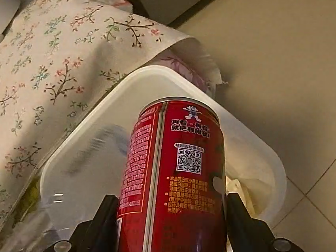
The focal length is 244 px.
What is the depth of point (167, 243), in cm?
8.2
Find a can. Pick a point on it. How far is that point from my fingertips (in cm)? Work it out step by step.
Where the fingertips would meet: at (174, 204), depth ≈ 12.9 cm
Can: at (175, 192), depth ≈ 9.2 cm
Forward = object depth - fingertip depth = 9.2 - 12.9 = -3.7 cm
Right of the fingertips ≈ 0.0 cm
Down from the fingertips ≈ -1.6 cm
Straight-line distance = √(forward² + right² + down²) = √((-3.7)² + 0.0² + (-1.6)²) = 4.0 cm
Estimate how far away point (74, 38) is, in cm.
28.0
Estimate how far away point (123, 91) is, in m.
0.29
